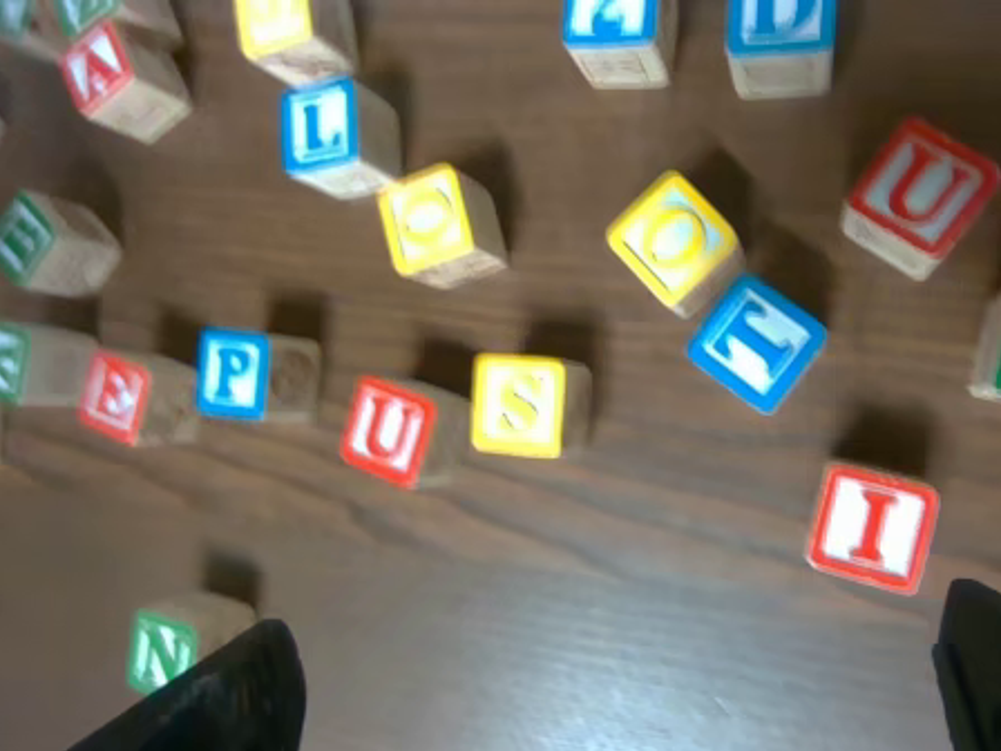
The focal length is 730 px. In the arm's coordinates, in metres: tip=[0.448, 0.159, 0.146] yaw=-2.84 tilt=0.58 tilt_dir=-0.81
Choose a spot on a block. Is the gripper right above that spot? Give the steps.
Block: at (928, 186)
Where the gripper would land: (723, 542)
Error right in the image: about 0.060 m
Error up in the image: about 0.103 m
Image right, in the arm's axes = (cos(yaw), sin(yaw)) = (cos(-2.84), sin(-2.84)) = (-0.955, -0.297)
Image up, in the arm's axes = (-sin(yaw), cos(yaw)) = (0.297, -0.955)
Move = error right * image right + error up * image up = 0.060 * (-0.955, -0.297) + 0.103 * (0.297, -0.955) = (-0.027, -0.116) m
Target = tip + move = (0.448, 0.159) + (-0.027, -0.116) = (0.421, 0.043) m
Distance to move = sqrt((-0.027)^2 + (-0.116)^2) = 0.119 m
Lined up (within 0.02 m)? 0.119 >= 0.02, so no
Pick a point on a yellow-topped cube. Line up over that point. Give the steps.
Yellow-topped cube: at (671, 235)
Where the gripper would land: (723, 542)
Error right in the image: about -0.012 m
Error up in the image: about 0.094 m
Image right, in the arm's axes = (cos(yaw), sin(yaw)) = (cos(-2.84), sin(-2.84)) = (-0.955, -0.297)
Image up, in the arm's axes = (-sin(yaw), cos(yaw)) = (0.297, -0.955)
Move = error right * image right + error up * image up = -0.012 * (-0.955, -0.297) + 0.094 * (0.297, -0.955) = (0.039, -0.086) m
Target = tip + move = (0.448, 0.159) + (0.039, -0.086) = (0.487, 0.073) m
Distance to move = sqrt(0.039^2 + (-0.086)^2) = 0.094 m
Already lined up (within 0.02 m)? 0.094 >= 0.02, so no
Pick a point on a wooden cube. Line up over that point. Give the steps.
Wooden cube: at (50, 244)
Where the gripper would land: (723, 542)
Error right in the image: about -0.263 m
Error up in the image: about 0.111 m
Image right, in the arm's axes = (cos(yaw), sin(yaw)) = (cos(-2.84), sin(-2.84)) = (-0.955, -0.297)
Image up, in the arm's axes = (-sin(yaw), cos(yaw)) = (0.297, -0.955)
Move = error right * image right + error up * image up = -0.263 * (-0.955, -0.297) + 0.111 * (0.297, -0.955) = (0.284, -0.028) m
Target = tip + move = (0.448, 0.159) + (0.284, -0.028) = (0.732, 0.131) m
Distance to move = sqrt(0.284^2 + (-0.028)^2) = 0.285 m
Already lined up (within 0.02 m)? 0.285 >= 0.02, so no
